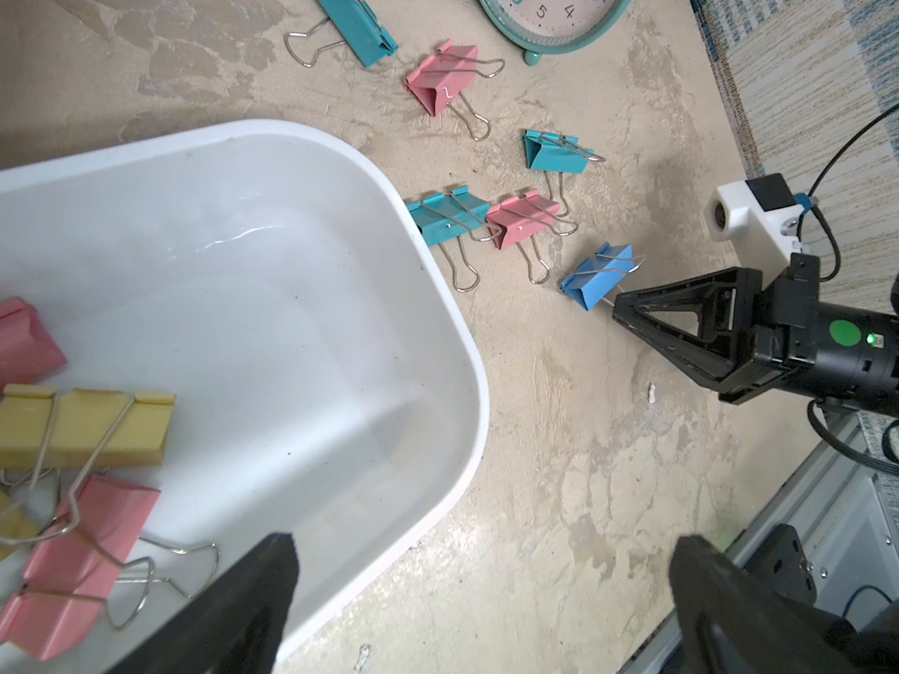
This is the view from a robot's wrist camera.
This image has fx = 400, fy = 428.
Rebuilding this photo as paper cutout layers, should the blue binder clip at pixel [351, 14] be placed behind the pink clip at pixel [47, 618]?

yes

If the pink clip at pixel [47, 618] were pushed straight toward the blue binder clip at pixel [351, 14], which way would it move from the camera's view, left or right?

right

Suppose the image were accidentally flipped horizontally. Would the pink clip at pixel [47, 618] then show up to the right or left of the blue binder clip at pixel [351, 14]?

right

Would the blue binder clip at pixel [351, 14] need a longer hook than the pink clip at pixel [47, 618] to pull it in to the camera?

yes

